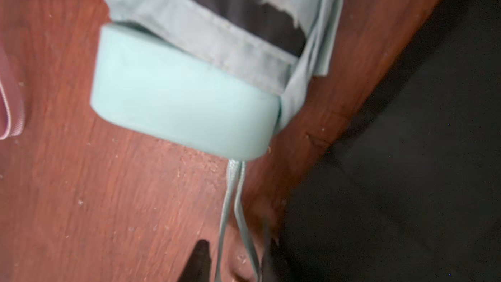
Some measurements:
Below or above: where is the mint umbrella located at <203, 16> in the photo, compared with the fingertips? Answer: Above.
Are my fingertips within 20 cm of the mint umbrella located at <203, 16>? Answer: Yes.
